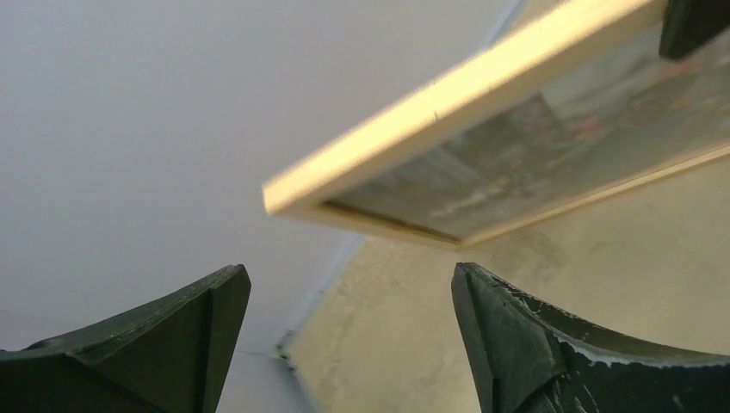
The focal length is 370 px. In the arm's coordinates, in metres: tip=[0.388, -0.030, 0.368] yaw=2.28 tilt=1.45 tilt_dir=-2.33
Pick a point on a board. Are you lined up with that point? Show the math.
Board: at (541, 131)
Where the gripper would land, going straight down: (584, 380)
Error right in the picture ≈ 0.068 m (as if seen from straight overhead; perspective puts the point's pixel left of the landing spot)
Error up in the picture ≈ 0.125 m
Picture right, in the arm's axes = (cos(yaw), sin(yaw)) = (cos(2.28), sin(2.28)) = (-0.651, 0.759)
Picture up, in the arm's axes = (-sin(yaw), cos(yaw)) = (-0.759, -0.651)
Move = error right × picture right + error up × picture up = 0.068 × (-0.651, 0.759) + 0.125 × (-0.759, -0.651) = (-0.139, -0.030) m
Goal = tip + move = (0.388, -0.030) + (-0.139, -0.030) = (0.249, -0.060) m
Length of the move = √((-0.139)² + (-0.030)²) = 0.142 m
Lined up (within 0.02 m)? 0.142 ≥ 0.02, so no
